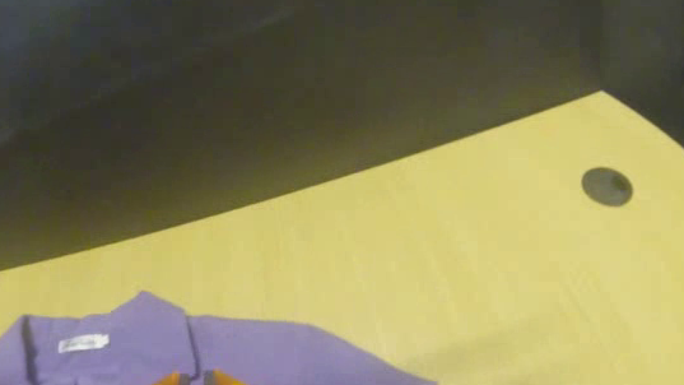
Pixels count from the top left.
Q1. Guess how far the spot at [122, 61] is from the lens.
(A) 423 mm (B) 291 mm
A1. (B) 291 mm

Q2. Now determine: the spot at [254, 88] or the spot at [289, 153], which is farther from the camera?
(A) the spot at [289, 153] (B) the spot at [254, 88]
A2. (A) the spot at [289, 153]

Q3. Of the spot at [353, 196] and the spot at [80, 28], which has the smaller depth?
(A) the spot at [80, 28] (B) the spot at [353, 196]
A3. (A) the spot at [80, 28]

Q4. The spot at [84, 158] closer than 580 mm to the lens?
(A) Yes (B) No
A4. (A) Yes

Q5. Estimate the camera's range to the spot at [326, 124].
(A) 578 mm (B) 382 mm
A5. (B) 382 mm

